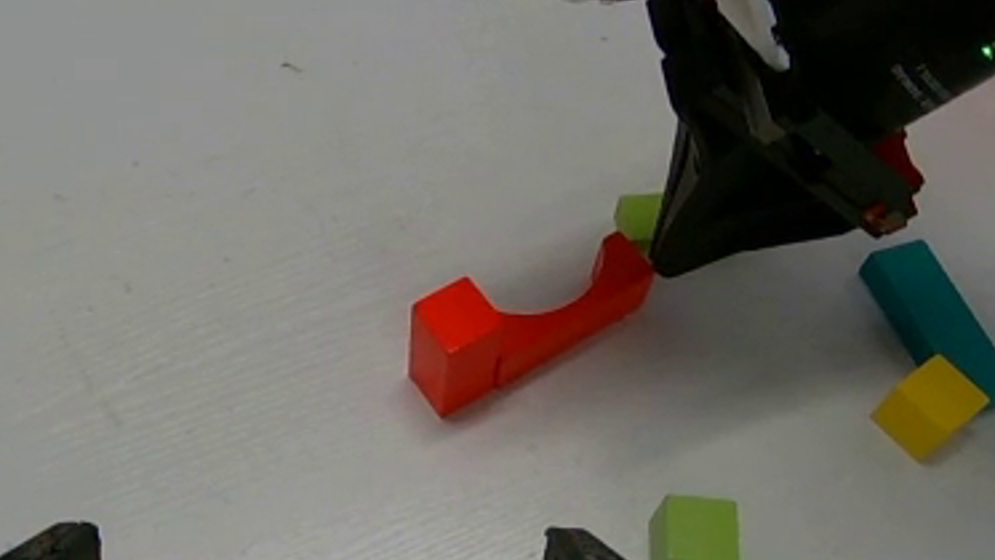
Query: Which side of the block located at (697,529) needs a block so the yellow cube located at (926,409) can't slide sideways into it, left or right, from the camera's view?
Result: right
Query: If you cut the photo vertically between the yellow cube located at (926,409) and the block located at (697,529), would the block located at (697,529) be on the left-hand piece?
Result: yes
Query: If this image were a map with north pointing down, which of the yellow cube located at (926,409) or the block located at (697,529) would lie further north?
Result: the block
